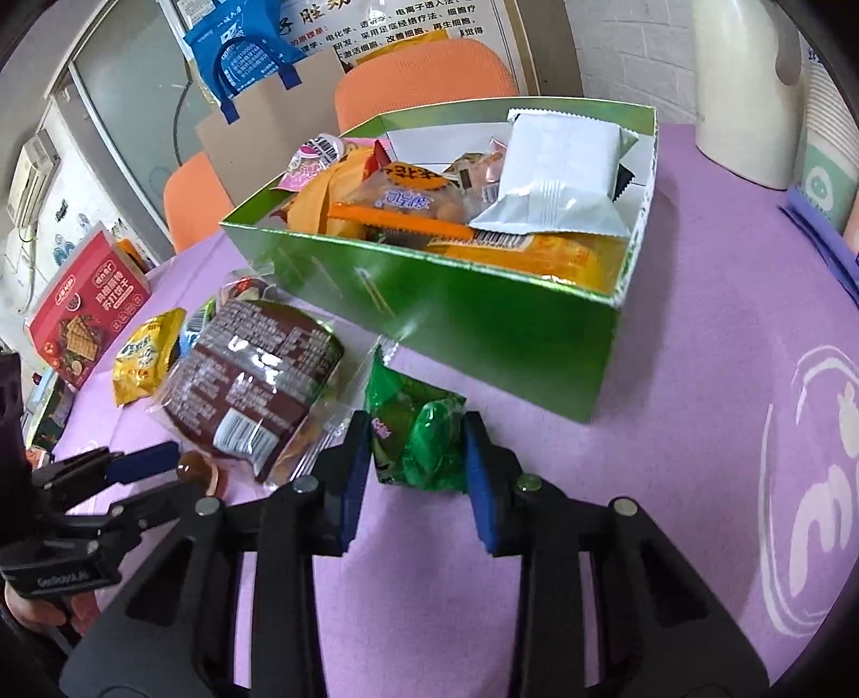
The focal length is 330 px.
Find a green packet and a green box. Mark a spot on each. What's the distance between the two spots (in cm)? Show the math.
Green packet: pixel (416, 417), depth ≈ 10.7 cm
Green box: pixel (535, 337), depth ≈ 9.1 cm
Offset across the image ≈ 4.3 cm
Depth offset = 10.7 - 9.1 = 1.6 cm
Distance = √(offset across the image² + depth offset²) = √(4.3² + 1.6²) = 4.6 cm
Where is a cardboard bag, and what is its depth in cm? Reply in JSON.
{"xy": [248, 151], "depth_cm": 64.0}
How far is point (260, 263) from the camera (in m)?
0.217
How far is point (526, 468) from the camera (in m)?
0.110
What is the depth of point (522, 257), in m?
0.126
